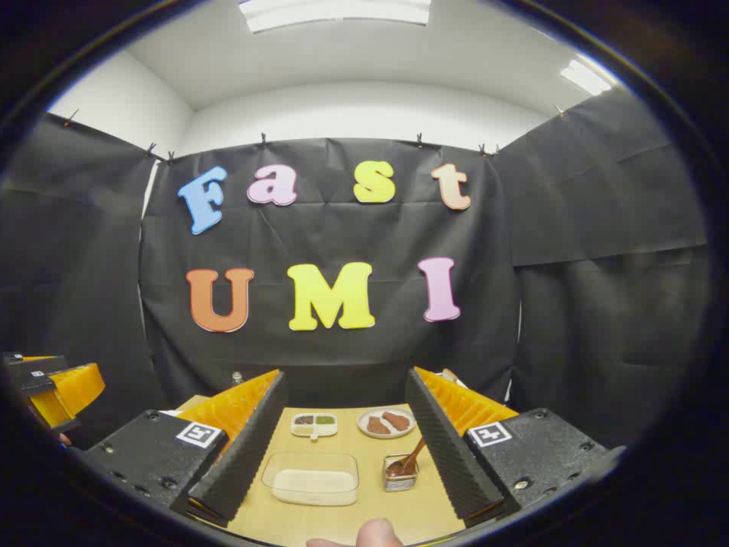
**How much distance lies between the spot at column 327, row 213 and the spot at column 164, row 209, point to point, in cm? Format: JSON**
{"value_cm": 86.7}

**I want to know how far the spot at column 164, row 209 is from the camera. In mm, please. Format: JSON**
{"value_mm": 887}

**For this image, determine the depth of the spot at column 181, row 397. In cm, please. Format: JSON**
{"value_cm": 79.1}

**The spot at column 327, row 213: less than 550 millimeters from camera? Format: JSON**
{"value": false}

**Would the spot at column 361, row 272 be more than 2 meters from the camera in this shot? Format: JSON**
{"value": false}

